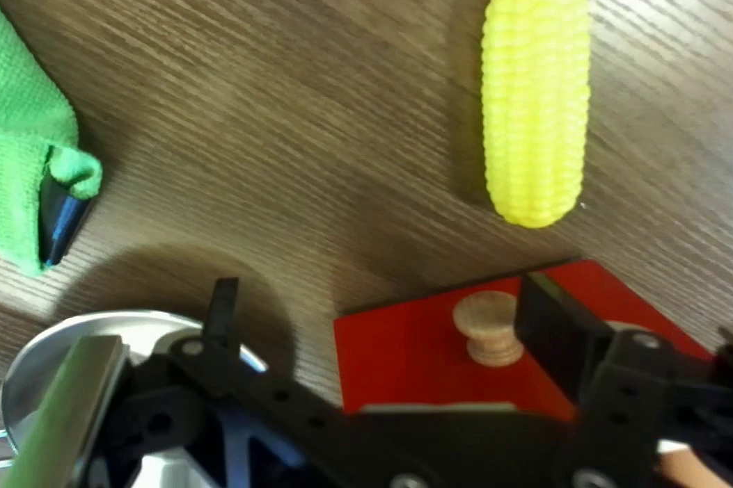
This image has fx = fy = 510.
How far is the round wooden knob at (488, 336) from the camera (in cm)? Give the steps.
Physical size ≈ 3.0 cm
Endpoints: (481, 291), (493, 368)
Size in pixels = √((493 − 481)² + (368 − 291)²) = 78 px
Depth = focal length × physical size / size in pixels = 510 × 3.0 / 78 = 19.6 cm
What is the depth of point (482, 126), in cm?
20.0
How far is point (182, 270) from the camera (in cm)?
23.5
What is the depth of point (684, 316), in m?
0.238
